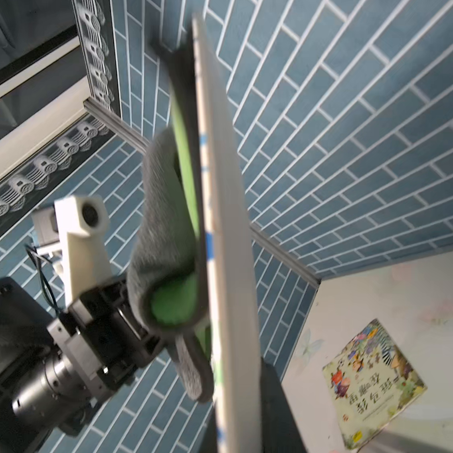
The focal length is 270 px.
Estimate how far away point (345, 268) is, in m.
0.841
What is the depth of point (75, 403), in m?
0.206
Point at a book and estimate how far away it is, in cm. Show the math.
Pixel: (375, 384)
Edges: (336, 411), (401, 353)
Apparent size = √((401 - 336)² + (411 - 353)²) = 87 px
Real size ≈ 17.1 cm
Depth = focal length × real size / apparent size = 270 × 17.1 / 87 = 53.1 cm
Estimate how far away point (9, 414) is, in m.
0.208
